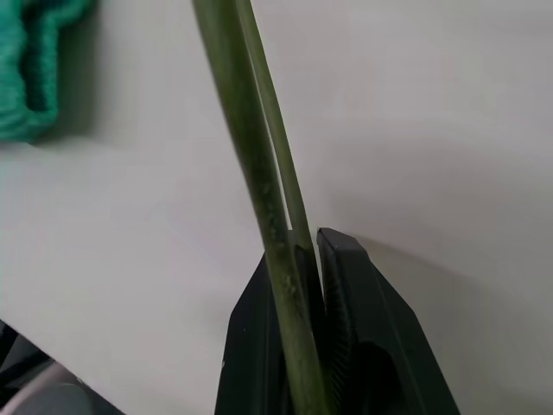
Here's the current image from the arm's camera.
Question: Which is farther away in this picture, point [40, 35] or point [428, 264]?
Answer: point [40, 35]

Question: How far back from the lens is point [343, 342] (inches)?
Answer: approx. 2.5 inches

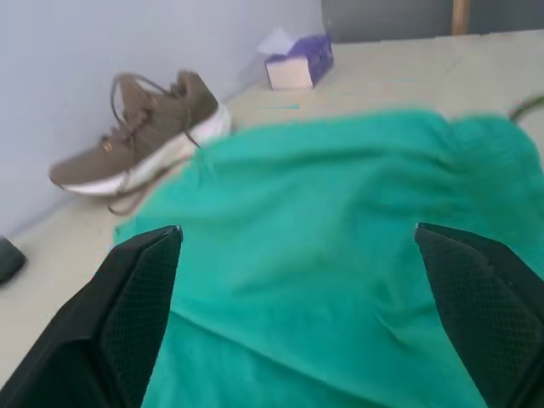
Question: Which is farther away in this picture, point [529, 386] or point [246, 334]?
Answer: point [246, 334]

Question: How far back from the lens is point [358, 328] (inches)?
Answer: approx. 7.8 inches

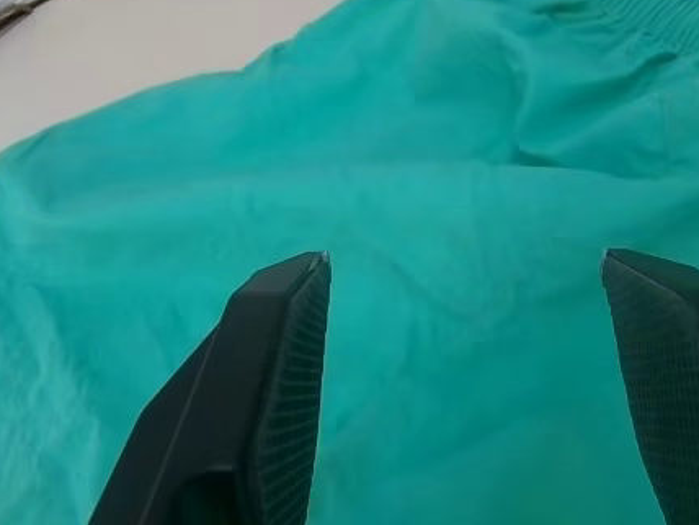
Question: Which is farther away in this picture, point [235, 170] or point [688, 221]?
Answer: point [235, 170]

Question: How far back from the lens is point [229, 210] (inches)?
Answer: approx. 8.7 inches

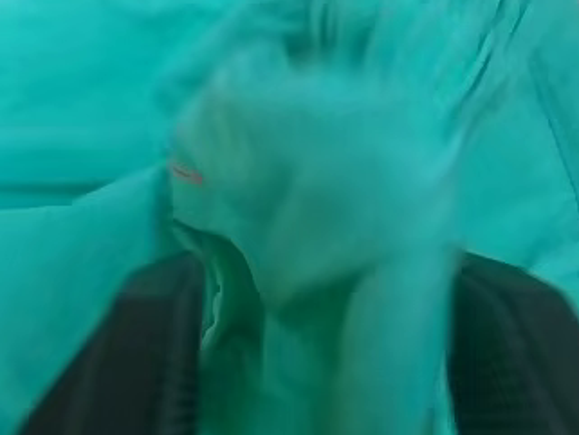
Question: How far back from the lens is point [172, 396] (inches)?
Answer: approx. 2.8 inches

